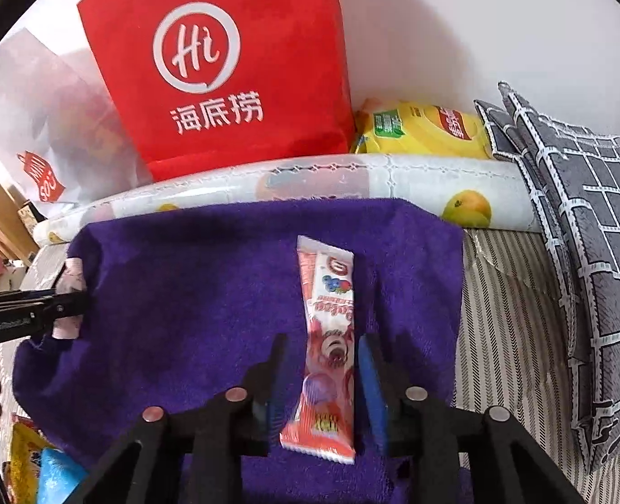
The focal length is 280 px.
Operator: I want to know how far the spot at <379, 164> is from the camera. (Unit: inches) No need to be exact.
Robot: It's about 8in away.
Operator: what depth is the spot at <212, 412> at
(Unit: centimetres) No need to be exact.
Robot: Approximately 7cm.
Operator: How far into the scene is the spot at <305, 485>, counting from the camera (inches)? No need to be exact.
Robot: The depth is 4in.
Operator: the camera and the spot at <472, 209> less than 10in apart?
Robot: yes
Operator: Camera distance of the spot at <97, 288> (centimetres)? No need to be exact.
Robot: Around 22cm.
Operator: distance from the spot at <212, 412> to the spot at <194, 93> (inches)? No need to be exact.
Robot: Around 9in.
